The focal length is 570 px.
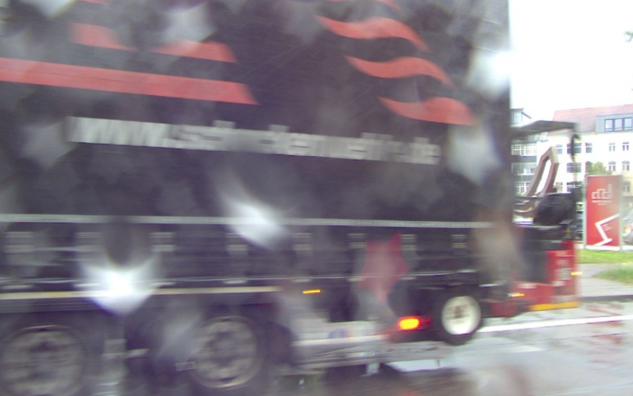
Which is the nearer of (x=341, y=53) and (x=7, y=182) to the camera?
(x=7, y=182)

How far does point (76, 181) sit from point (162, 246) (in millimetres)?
732

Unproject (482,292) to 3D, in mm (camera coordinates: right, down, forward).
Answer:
(1720, 949, 6258)

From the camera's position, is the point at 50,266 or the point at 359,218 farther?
the point at 359,218

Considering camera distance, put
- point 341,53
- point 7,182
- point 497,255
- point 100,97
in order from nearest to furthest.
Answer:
point 7,182, point 100,97, point 341,53, point 497,255

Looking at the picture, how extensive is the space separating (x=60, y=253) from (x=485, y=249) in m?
4.30

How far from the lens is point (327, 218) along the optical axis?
15.3ft

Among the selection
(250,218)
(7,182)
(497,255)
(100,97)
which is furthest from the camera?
(497,255)

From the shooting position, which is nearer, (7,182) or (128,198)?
(7,182)

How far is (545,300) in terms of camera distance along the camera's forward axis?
625 cm

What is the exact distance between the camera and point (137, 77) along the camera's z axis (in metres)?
3.91

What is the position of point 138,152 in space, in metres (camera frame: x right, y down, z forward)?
(-1.25, -0.31, 3.90)

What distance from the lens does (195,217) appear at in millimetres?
4090

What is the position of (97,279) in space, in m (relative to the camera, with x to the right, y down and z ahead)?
(-1.49, 0.53, 3.75)

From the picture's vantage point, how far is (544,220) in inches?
224

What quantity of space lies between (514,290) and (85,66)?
456cm

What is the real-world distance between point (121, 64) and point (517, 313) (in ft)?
15.0

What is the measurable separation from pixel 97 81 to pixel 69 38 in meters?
0.32

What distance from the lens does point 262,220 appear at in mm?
4374

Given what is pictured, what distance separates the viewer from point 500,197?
5.41 m

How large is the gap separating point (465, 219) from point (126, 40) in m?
3.26

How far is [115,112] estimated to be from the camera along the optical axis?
3.81m

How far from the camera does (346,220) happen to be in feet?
15.5
